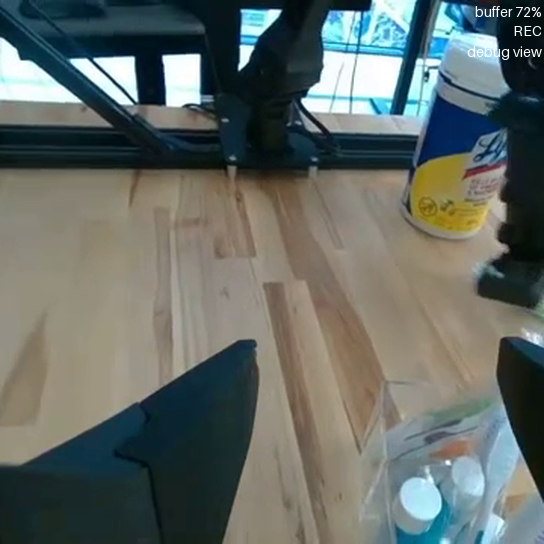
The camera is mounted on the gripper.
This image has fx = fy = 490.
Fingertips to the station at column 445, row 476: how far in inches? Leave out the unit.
7.8
